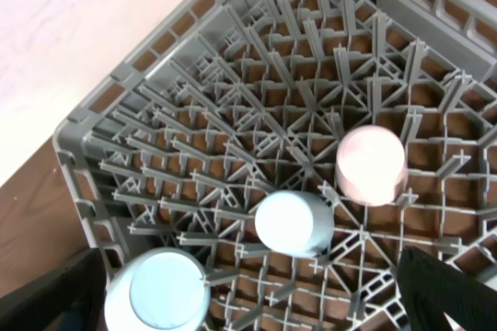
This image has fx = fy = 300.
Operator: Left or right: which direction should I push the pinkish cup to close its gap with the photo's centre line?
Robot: left
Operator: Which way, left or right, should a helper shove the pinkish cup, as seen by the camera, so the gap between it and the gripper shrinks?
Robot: left
